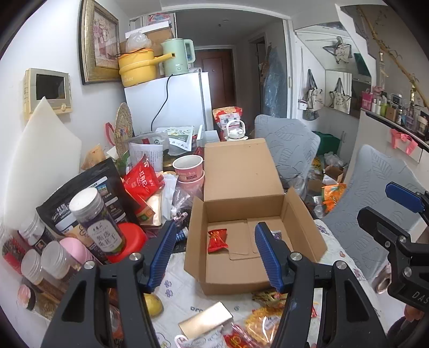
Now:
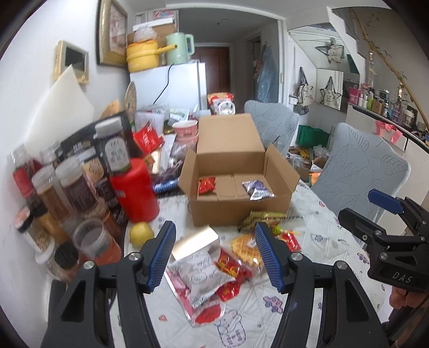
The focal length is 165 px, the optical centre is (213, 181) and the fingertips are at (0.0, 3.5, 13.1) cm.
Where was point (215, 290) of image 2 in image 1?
out of view
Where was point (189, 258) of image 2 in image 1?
[202, 343]
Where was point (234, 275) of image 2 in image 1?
out of view
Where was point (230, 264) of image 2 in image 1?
[243, 343]
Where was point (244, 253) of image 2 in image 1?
[259, 334]
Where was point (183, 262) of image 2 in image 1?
[196, 345]
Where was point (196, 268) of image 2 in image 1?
out of view
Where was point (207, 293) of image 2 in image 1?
out of view
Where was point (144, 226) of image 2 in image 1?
[151, 299]
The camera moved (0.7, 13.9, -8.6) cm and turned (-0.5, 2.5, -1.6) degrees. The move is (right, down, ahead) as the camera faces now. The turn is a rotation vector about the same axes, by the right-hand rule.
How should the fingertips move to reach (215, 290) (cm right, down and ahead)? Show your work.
In image 1: out of view, so can't triangulate
Depth by eye ≈ 23.2 cm
Right of the camera ≈ 0.4 cm
Down from the camera ≈ 18.3 cm
From the fingertips = (right, down, depth) - fingertips = (0.4, 18.3, 23.2) - (0.0, 3.5, 13.1) = (0.4, 14.8, 10.1) cm
Between the fingers? no
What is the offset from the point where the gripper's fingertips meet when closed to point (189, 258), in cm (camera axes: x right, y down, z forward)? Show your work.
In image 1: (202, 343)
Lens distortion: too large to triangulate
Depth by eye ≈ 26.6 cm
Right of the camera ≈ -4.1 cm
Down from the camera ≈ 13.7 cm
From the fingertips = (right, down, depth) - fingertips = (-4.1, 13.7, 26.6) - (0.0, 3.5, 13.1) = (-4.1, 10.2, 13.5) cm
Between the fingers? no
